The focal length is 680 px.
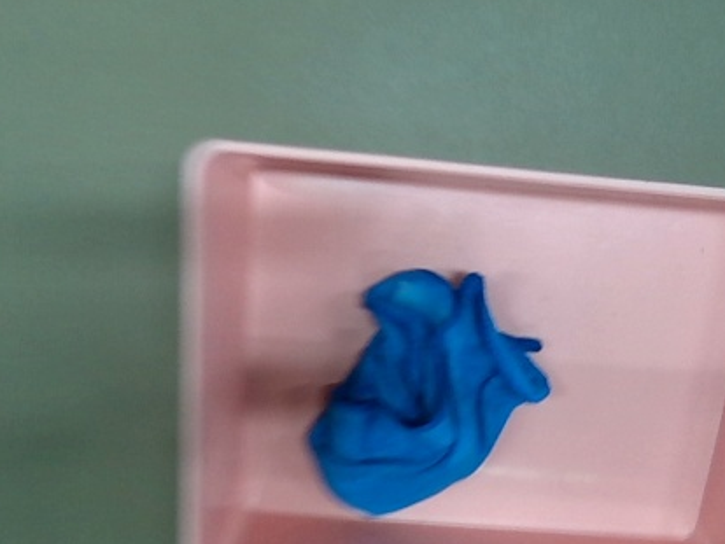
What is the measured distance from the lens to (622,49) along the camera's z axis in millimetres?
369

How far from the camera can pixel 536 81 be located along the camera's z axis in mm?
373

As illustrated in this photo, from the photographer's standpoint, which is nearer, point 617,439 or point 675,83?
point 675,83

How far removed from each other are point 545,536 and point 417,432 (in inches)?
4.86

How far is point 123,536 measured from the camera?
43.4cm

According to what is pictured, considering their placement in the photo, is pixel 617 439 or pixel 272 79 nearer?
pixel 272 79

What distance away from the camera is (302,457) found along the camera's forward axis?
42.0 centimetres

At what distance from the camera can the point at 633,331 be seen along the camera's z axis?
0.397 metres

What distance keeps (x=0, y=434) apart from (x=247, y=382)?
160 mm

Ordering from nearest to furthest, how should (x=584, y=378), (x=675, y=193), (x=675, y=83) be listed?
(x=675, y=193)
(x=675, y=83)
(x=584, y=378)

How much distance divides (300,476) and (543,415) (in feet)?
0.517

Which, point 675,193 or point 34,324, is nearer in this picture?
point 675,193

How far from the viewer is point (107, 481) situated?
427mm

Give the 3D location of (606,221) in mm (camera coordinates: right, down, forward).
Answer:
(140, -29, 385)

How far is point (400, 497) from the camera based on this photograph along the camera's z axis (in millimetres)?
407

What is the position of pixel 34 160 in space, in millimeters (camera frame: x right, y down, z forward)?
(-182, -62, 389)

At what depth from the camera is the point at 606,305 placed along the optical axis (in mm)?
394

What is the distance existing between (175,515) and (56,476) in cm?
7.8

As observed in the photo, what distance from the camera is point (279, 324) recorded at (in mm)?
404

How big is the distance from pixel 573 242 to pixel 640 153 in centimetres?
6.1

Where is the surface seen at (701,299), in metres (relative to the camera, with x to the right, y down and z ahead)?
(0.201, 0.016, 0.392)

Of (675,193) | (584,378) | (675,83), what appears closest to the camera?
(675,193)

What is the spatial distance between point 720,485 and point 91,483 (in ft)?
1.299
